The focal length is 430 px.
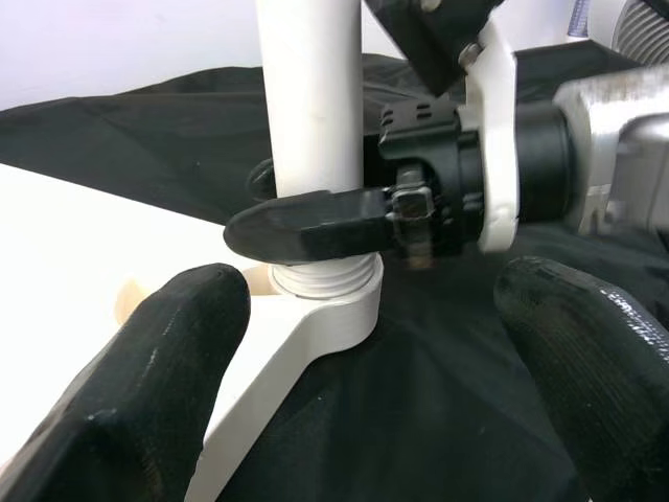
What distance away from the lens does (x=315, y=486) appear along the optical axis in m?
0.16

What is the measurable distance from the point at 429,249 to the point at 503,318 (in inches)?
2.07

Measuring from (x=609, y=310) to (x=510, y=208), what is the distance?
2.97 inches

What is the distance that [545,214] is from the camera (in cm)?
14.8

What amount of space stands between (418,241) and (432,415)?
85 mm

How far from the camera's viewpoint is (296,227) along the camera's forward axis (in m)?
0.14

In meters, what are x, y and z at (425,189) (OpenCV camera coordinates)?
(0.028, -0.019, 0.136)

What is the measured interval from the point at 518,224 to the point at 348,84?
7.7cm

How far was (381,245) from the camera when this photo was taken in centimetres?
14.5

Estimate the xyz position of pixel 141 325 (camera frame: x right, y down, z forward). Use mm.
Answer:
(-31, 12, 68)

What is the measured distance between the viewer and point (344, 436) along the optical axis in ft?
0.58

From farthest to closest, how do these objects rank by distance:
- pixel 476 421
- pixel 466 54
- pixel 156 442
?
1. pixel 476 421
2. pixel 466 54
3. pixel 156 442

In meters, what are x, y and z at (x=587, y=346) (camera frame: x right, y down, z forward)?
(0.040, 0.016, 0.068)

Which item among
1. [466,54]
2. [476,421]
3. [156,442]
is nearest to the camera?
[156,442]

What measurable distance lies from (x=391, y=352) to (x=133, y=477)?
0.16 meters

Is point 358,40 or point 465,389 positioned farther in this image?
point 465,389

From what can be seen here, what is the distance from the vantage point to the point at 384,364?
0.21m

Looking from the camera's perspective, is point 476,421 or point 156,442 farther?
point 476,421

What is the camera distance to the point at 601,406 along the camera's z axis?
0.210ft

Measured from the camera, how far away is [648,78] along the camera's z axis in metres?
0.13

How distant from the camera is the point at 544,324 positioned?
7.9 cm

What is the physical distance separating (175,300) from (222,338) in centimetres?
1.2

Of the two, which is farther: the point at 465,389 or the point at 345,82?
the point at 465,389
